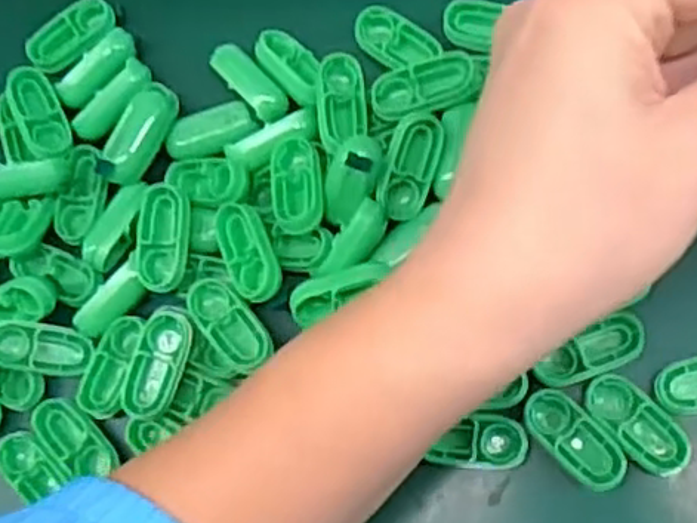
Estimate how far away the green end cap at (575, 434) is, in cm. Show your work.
Edges: (530, 396), (620, 485)
Physical span ~ 3.7 cm
Span in the image = sqrt((620 - 530)**2 + (485 - 396)**2) = 127 px
Focal length ~ 900 px
Depth = focal length * physical span / span in the image = 900 * 3.7 / 127 = 26.2 cm
